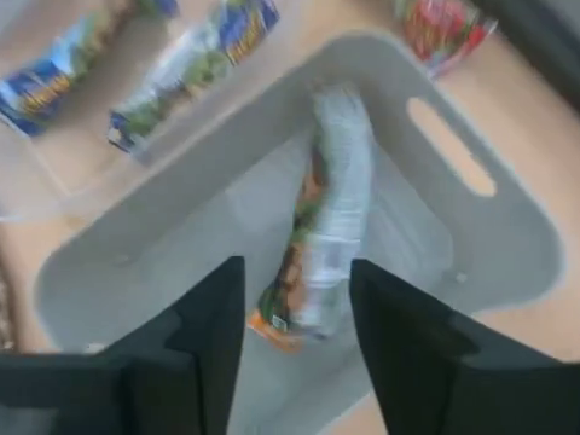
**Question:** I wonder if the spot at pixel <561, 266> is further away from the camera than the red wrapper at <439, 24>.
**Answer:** No.

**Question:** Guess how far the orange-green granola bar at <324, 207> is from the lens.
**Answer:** About 21.5 cm from the camera.

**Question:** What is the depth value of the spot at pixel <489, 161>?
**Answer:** 17.1 cm or so.

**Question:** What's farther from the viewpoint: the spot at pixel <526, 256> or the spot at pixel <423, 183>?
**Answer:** That would be the spot at pixel <423, 183>.

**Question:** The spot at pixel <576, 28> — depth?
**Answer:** 23.6 cm, roughly.

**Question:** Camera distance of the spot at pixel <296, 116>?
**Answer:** Roughly 21.3 cm from the viewpoint.

